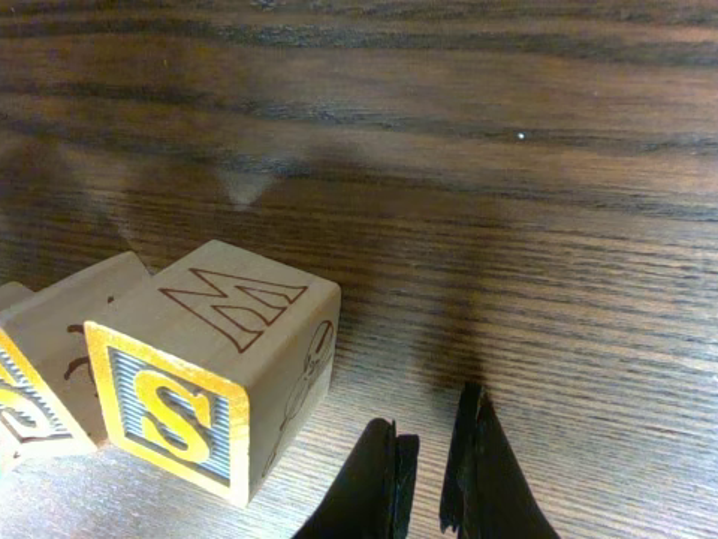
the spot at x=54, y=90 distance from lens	100mm
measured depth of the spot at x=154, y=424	82mm
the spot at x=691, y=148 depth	59mm
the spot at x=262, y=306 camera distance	83mm
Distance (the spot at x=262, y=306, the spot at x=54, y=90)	63mm
